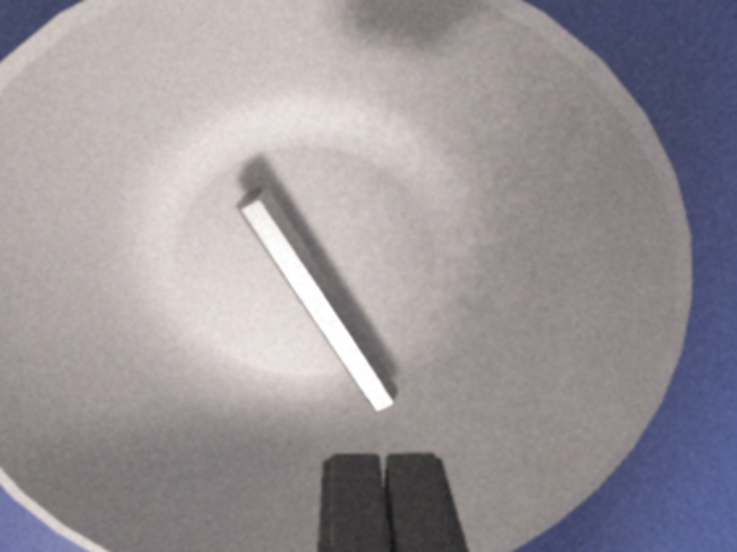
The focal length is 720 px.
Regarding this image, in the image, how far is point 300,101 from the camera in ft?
0.53

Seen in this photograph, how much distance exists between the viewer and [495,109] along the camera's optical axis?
0.505 feet

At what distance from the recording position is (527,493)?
0.19 meters

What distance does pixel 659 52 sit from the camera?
0.17 meters

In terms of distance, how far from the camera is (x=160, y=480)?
0.19m

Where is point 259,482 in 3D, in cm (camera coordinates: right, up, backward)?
(-3.1, -5.7, -20.1)

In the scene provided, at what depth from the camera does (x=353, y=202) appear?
0.18 meters

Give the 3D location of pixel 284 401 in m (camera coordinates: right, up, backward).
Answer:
(-0.024, -0.036, -0.204)

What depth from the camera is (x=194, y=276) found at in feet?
0.60

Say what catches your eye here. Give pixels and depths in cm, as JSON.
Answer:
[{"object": "bowl", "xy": [399, 194], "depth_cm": 17.6}]

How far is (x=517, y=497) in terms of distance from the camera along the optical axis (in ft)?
0.62
